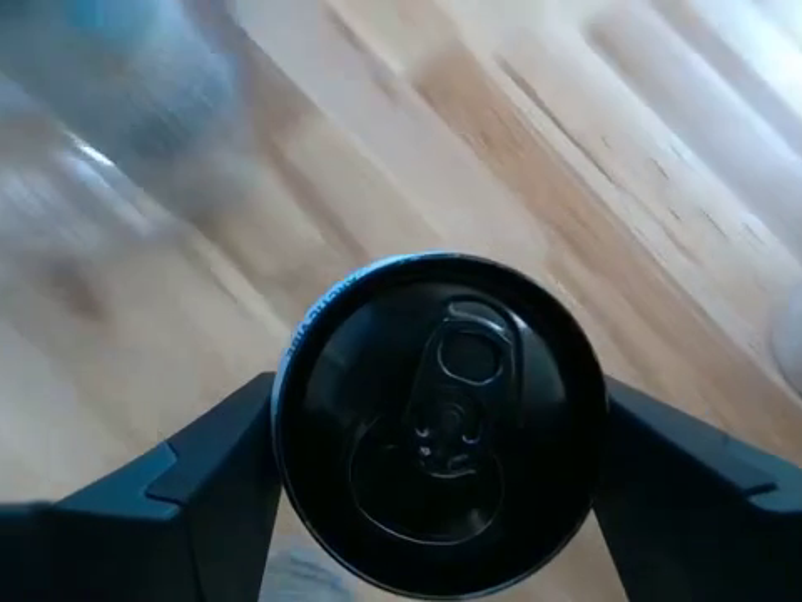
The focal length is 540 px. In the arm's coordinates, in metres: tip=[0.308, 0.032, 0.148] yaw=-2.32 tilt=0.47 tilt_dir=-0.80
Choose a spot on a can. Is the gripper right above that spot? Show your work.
Can: at (438, 423)
Going straight down, the gripper lands at: (433, 393)
Error right in the picture ~ -0.002 m
Error up in the picture ~ -0.003 m
Picture right, in the arm's axes = (cos(yaw), sin(yaw)) = (cos(-2.32), sin(-2.32)) = (-0.681, -0.732)
Picture up, in the arm's axes = (-sin(yaw), cos(yaw)) = (0.732, -0.681)
Move = error right * picture right + error up * picture up = -0.002 * (-0.681, -0.732) + (-0.003) * (0.732, -0.681) = (-0.001, 0.004) m
Target = tip + move = (0.308, 0.032) + (-0.001, 0.004) = (0.307, 0.036) m
Distance to move = sqrt((-0.001)**2 + 0.004**2) = 0.004 m
Lined up (within 0.02 m)? 0.004 < 0.02, so yes
